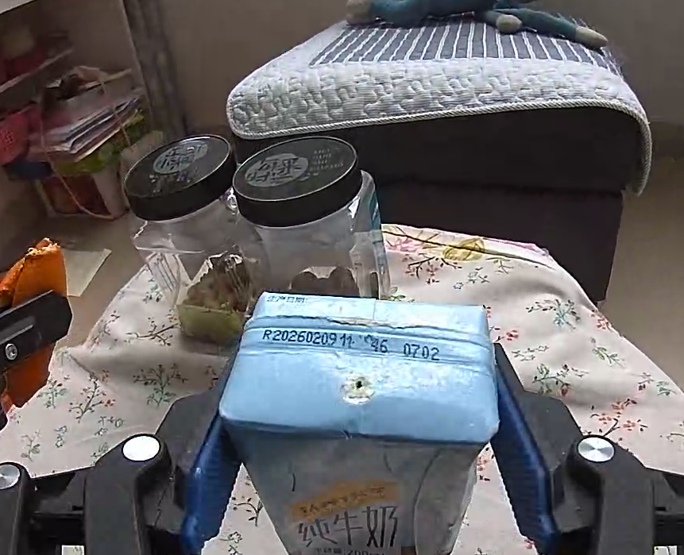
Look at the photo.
So how far is the surface at (72,398) from the surface at (658,115)?
Options: 88.2 centimeters | 130.4 centimeters

130.4 centimeters

What depth would a depth sensor at the camera report for the surface at (658,115)?
Options: 67.8 centimeters | 99.4 centimeters

99.4 centimeters

Which one is more in the foreground, the surface at (326,225) or the surface at (23,253)?
Options: the surface at (23,253) | the surface at (326,225)

the surface at (326,225)

